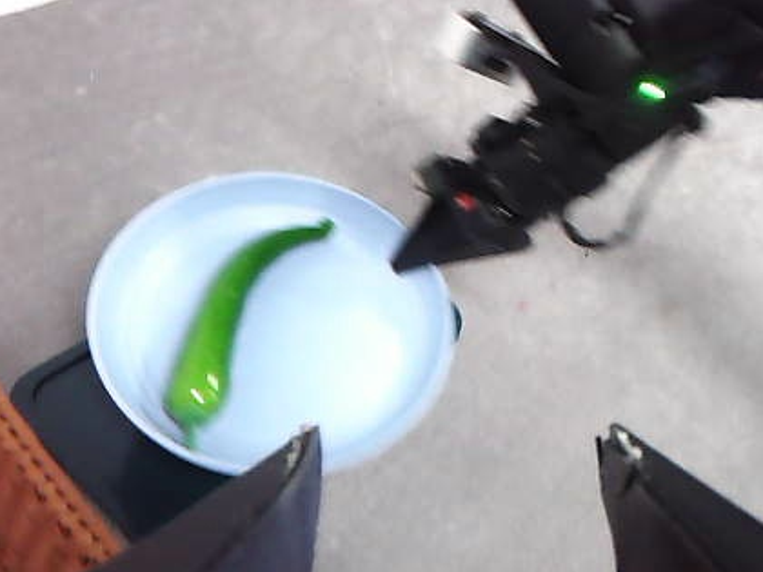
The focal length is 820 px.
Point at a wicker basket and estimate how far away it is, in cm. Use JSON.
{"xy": [4, 527], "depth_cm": 42.9}
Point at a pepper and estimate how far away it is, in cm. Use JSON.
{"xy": [198, 391], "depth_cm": 49.0}
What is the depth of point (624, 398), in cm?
60.0
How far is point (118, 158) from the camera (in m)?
0.654
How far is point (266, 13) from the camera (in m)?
0.826
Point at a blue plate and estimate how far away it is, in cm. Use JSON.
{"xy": [344, 349], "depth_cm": 56.0}
